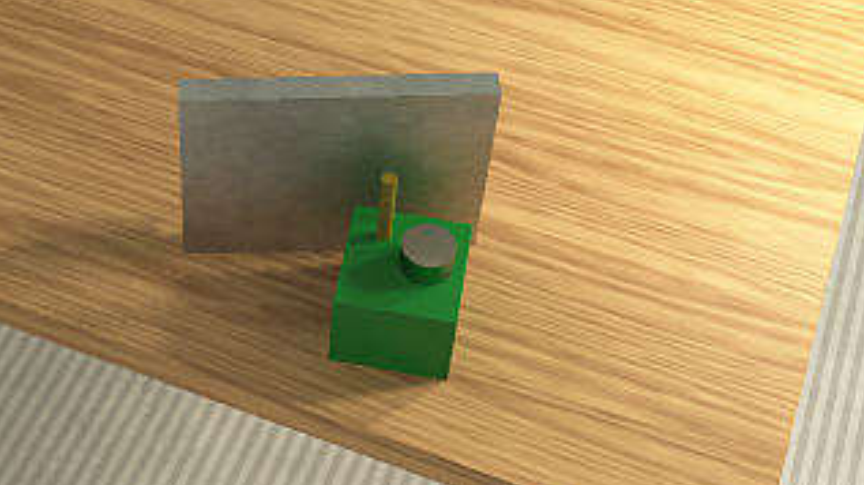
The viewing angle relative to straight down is 40 deg.
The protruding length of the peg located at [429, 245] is 21 mm.
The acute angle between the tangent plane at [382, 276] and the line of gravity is 90 deg.
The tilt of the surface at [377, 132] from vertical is 0 deg.
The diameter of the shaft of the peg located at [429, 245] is 38 mm.
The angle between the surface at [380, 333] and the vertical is 0 deg.
